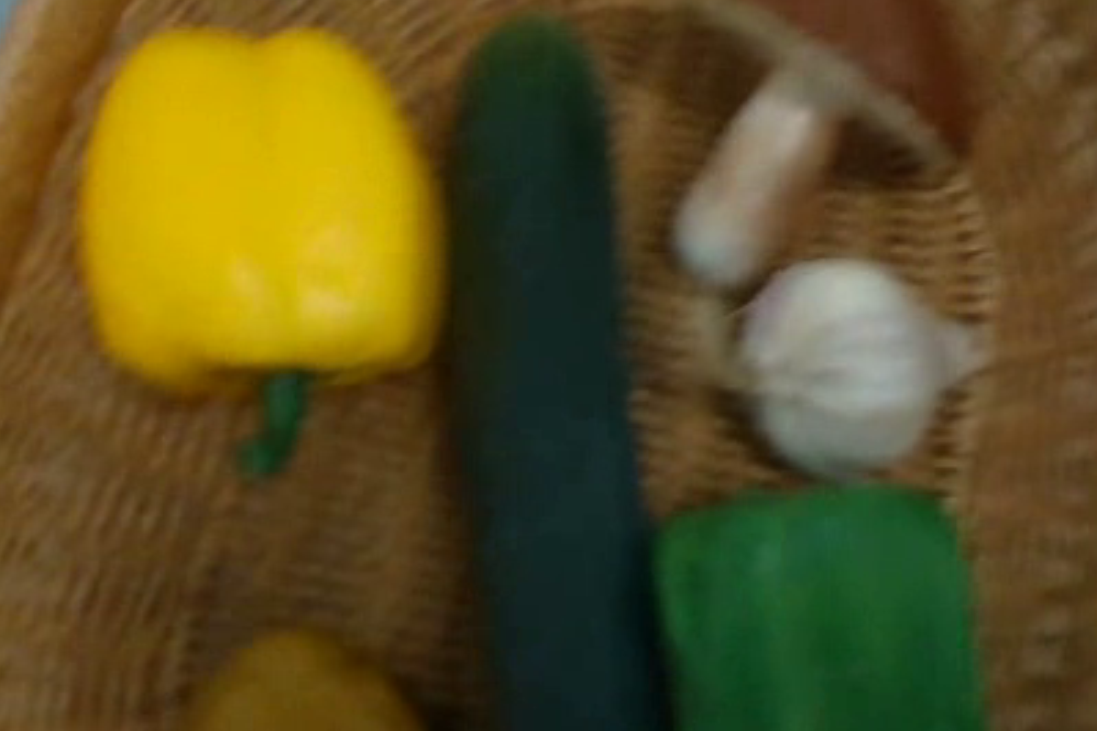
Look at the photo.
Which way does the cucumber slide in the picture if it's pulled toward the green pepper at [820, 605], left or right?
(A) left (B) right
B
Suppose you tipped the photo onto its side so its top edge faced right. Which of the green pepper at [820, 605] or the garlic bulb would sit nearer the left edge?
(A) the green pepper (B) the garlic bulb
A
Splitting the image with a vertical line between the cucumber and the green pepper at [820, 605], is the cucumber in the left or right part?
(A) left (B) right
A
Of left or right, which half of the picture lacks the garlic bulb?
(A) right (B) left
B
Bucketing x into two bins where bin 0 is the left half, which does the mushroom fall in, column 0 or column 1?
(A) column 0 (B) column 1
B
